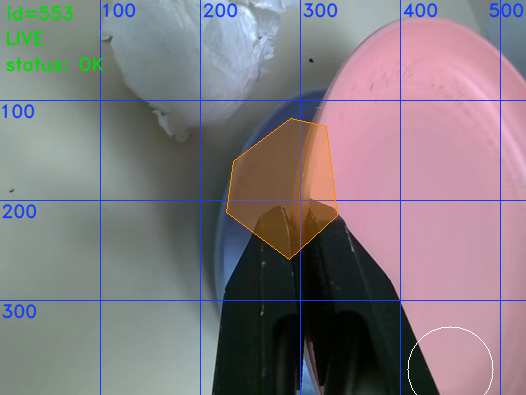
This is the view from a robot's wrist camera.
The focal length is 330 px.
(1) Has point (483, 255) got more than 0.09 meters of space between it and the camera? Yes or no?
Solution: yes
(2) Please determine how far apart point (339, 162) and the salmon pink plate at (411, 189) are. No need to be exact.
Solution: about 0.05 meters
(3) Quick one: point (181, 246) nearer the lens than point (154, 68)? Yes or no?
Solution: no
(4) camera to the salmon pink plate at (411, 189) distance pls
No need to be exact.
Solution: about 0.15 meters
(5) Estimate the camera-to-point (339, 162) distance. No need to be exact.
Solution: about 0.12 meters
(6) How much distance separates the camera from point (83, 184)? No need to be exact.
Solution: about 0.14 meters
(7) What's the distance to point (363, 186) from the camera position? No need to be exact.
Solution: about 0.13 meters
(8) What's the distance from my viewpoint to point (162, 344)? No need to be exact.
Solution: about 0.15 meters
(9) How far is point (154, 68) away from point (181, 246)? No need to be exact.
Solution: about 0.08 meters
